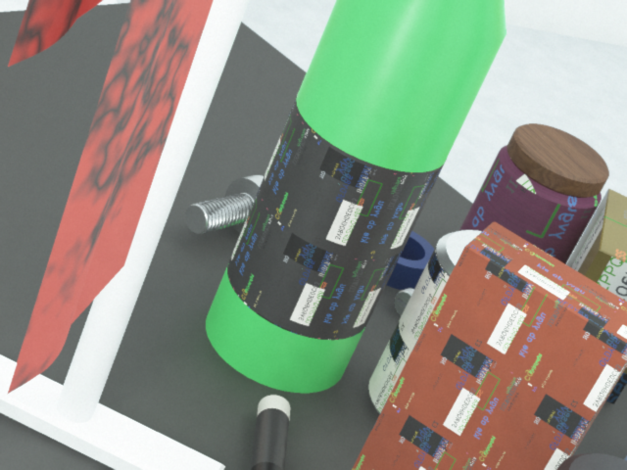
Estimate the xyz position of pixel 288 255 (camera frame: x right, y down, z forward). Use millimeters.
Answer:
(-14, 11, 788)

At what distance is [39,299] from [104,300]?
0.726ft

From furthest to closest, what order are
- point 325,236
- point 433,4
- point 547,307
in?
point 325,236 → point 433,4 → point 547,307

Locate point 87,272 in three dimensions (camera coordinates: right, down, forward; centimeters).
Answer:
(-7.9, 1.3, 51.0)

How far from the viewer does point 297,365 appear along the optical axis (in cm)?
82.1

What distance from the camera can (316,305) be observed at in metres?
0.798

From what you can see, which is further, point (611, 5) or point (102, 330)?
point (611, 5)

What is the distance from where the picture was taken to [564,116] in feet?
11.711

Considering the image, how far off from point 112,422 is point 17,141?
278 mm

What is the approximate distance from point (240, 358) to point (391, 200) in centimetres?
13.5

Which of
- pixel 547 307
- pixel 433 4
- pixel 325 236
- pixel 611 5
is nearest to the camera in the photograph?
pixel 547 307

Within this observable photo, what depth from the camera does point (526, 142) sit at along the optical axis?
95.6 centimetres

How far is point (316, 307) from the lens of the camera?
799 millimetres

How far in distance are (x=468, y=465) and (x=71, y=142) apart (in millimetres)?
395

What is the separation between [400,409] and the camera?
715mm

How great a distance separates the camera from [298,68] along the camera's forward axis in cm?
120.0

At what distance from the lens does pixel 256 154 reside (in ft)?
3.449

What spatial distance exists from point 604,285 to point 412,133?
0.745 ft

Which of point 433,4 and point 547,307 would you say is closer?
point 547,307

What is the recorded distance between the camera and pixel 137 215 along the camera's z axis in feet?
1.816

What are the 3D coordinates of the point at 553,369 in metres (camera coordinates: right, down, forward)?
(0.110, 0.062, 0.669)

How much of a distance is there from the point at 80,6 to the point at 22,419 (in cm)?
31.1

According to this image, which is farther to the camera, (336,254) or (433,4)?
(336,254)
